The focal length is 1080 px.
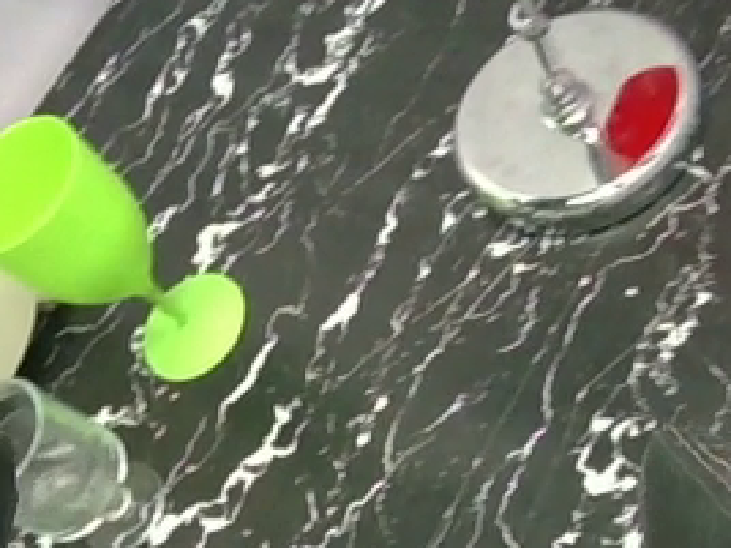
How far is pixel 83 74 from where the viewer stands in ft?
2.860

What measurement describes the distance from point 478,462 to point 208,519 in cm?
16.2

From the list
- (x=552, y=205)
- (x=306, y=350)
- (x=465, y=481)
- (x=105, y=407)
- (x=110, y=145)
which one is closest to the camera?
(x=465, y=481)

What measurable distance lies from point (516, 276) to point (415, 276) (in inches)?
2.44

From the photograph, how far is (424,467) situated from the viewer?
55.4 centimetres

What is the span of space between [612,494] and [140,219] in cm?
28.6

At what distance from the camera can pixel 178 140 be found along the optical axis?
30.58 inches

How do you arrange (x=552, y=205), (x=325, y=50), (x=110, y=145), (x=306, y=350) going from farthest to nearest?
(x=110, y=145), (x=325, y=50), (x=306, y=350), (x=552, y=205)

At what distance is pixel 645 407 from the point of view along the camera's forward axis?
51.7cm

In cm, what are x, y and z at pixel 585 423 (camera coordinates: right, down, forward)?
(10.8, 7.4, 52.6)

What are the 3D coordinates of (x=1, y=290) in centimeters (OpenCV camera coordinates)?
(-23.0, 1.1, 68.0)

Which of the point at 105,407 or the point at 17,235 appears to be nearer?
the point at 17,235

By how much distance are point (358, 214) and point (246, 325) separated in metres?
0.097

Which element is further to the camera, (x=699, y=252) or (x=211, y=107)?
(x=211, y=107)

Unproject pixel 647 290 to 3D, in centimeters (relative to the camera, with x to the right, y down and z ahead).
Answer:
(14.5, 0.9, 54.8)

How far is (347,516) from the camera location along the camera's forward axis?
559mm

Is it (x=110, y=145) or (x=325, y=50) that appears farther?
(x=110, y=145)

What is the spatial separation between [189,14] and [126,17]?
7.0 cm

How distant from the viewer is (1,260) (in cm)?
53.6

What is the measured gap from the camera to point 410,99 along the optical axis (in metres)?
0.692

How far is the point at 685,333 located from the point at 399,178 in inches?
8.37

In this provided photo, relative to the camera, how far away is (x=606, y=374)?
0.534 metres

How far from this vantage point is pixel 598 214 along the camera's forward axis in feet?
1.882
